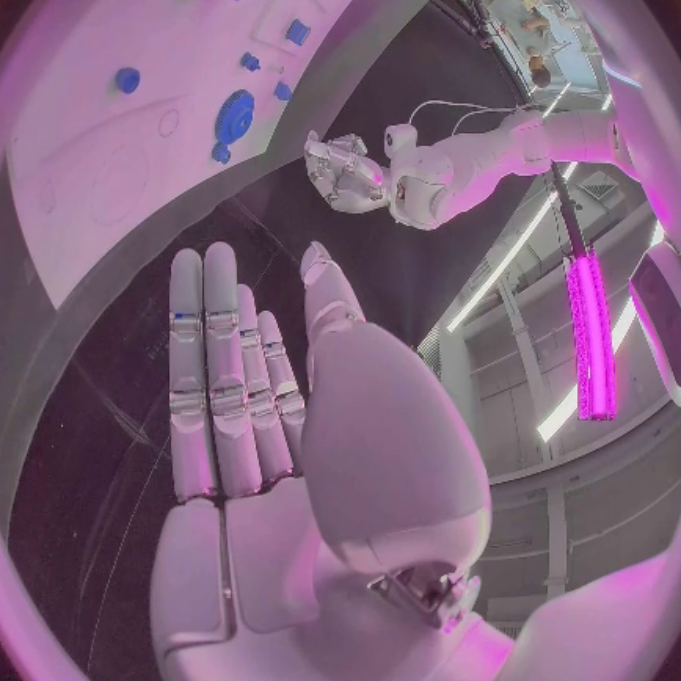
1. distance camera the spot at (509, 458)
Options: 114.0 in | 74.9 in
74.9 in
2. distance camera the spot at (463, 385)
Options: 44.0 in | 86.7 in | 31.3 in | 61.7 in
86.7 in
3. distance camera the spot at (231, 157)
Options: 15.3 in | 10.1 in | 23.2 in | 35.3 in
10.1 in
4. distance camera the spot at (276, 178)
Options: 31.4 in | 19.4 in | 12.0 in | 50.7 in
31.4 in
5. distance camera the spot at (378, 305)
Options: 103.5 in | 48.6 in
48.6 in
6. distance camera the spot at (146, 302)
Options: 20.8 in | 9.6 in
20.8 in
